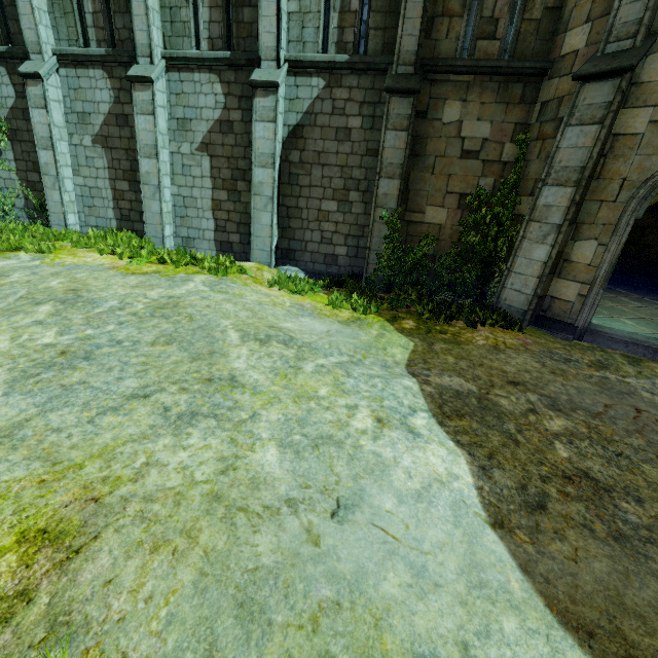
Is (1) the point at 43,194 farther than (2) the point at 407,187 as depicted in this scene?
Yes

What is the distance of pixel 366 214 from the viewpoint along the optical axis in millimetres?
9758

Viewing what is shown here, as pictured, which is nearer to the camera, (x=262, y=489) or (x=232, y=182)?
(x=262, y=489)

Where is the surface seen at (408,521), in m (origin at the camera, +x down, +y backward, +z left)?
(1.64, -2.80, -0.68)

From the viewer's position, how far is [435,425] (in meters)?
3.97

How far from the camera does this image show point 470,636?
7.11ft

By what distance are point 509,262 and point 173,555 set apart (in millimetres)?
8687

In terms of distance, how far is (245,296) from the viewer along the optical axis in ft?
24.8

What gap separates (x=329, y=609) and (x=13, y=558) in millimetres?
2029

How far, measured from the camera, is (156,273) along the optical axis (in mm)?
8000

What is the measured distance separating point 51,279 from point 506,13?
477 inches

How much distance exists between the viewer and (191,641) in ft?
6.00

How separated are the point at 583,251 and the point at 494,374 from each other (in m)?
4.33

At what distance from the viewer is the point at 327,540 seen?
2.51 meters

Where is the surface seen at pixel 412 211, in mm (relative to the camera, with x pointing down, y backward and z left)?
(-3408, -9523, -2426)

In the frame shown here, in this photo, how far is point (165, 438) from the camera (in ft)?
10.2

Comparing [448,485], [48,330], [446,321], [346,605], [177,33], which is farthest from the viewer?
[177,33]

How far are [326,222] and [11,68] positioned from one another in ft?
37.2

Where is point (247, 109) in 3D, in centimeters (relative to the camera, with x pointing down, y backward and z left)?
(-637, -955, 237)

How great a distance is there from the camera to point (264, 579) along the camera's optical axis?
2.18m

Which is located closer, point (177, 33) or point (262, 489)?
point (262, 489)

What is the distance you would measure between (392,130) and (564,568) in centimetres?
924

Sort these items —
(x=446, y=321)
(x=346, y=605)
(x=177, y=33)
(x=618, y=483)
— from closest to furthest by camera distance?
(x=346, y=605)
(x=618, y=483)
(x=446, y=321)
(x=177, y=33)
